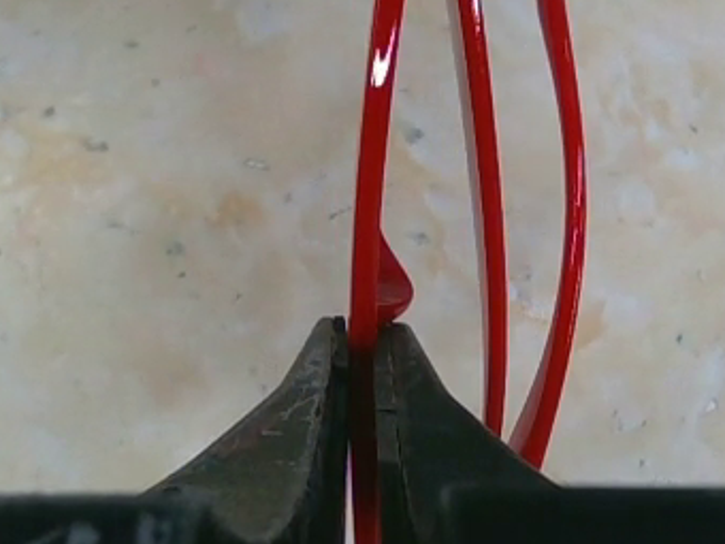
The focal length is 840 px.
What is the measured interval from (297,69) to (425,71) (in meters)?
0.038

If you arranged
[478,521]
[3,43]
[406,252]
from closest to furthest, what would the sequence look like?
[478,521], [3,43], [406,252]

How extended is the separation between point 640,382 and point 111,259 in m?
0.168

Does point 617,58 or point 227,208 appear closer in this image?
point 227,208

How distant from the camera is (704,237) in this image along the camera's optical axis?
0.273 metres

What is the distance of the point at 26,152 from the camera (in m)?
0.220

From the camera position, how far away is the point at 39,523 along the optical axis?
0.111 feet

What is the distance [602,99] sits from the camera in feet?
0.856

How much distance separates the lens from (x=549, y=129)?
0.257 meters

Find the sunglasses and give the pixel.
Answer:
(367, 163)

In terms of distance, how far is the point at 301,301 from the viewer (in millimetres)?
241

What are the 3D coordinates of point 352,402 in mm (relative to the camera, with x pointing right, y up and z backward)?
(-1, -17, -109)

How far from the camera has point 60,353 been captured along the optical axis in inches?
8.88

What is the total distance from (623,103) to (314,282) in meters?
0.115

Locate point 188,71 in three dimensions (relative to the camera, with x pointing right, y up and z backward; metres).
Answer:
(-0.048, 0.055, -0.229)

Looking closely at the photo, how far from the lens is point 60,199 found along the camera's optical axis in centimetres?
22.3

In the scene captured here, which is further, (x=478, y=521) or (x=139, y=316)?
(x=139, y=316)
